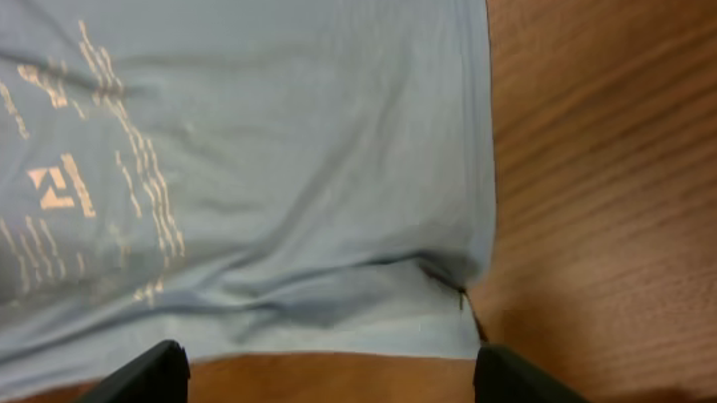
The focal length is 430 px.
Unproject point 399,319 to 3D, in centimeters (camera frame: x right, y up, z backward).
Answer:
(2.8, -8.2, -29.9)

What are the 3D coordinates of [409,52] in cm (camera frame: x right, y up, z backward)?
(2.7, 8.1, -23.6)

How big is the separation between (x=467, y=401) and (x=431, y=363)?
0.038 m

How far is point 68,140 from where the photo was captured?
1.101ft

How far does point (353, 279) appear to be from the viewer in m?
0.301

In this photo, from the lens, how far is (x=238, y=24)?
25.8cm

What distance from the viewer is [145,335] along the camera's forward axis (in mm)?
391

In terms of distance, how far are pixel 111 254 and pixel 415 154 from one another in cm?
29.0

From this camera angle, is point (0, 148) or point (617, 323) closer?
point (617, 323)

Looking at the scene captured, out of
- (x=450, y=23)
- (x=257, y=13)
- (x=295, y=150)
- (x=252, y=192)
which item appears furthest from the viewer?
(x=252, y=192)

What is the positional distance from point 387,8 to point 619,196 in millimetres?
155

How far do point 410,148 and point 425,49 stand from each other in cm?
5.5

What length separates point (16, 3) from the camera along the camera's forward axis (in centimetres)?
30.2

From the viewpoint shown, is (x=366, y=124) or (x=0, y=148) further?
(x=0, y=148)

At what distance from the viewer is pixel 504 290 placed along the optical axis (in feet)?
0.885

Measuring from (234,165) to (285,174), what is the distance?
0.039 m

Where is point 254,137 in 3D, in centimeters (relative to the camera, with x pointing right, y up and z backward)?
(-6.9, 4.2, -28.4)

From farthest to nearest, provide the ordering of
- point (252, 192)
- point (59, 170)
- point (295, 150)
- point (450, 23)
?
point (59, 170)
point (252, 192)
point (295, 150)
point (450, 23)

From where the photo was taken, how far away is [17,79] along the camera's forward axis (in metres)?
0.328

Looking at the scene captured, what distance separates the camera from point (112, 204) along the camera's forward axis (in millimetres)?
348

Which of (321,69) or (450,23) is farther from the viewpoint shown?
(321,69)

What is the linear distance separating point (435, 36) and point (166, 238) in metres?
0.255

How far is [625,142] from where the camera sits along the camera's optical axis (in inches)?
8.71
